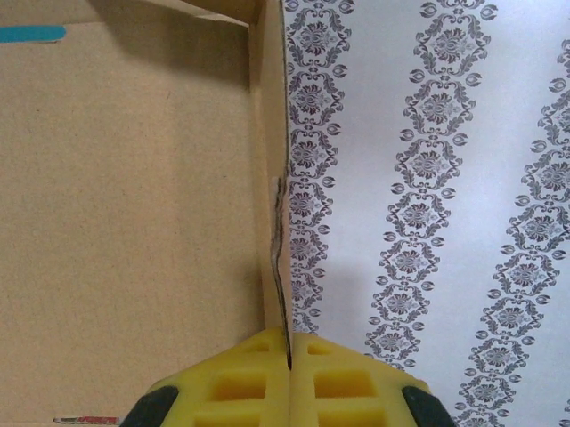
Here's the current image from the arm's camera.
**Question:** Which is further off, the spot at <440, 309> or the spot at <298, 84>? Answer in a sentence.
**Answer:** Of the spot at <440, 309> and the spot at <298, 84>, the more distant from the viewpoint is the spot at <440, 309>.

